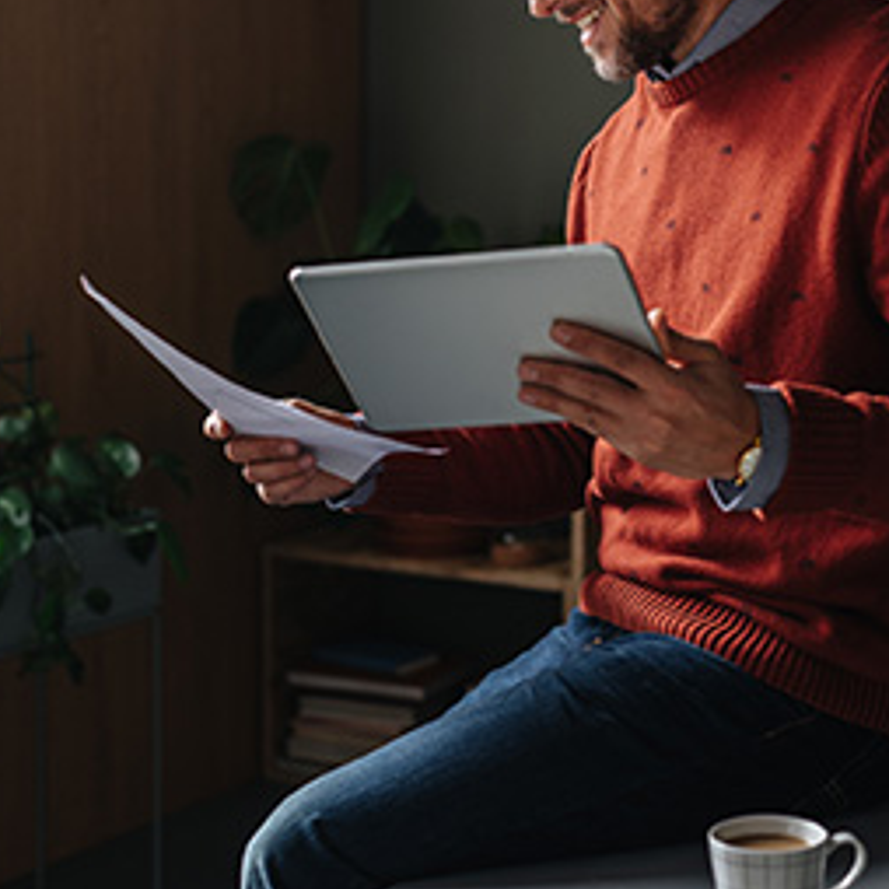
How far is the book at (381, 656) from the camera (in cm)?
375.8
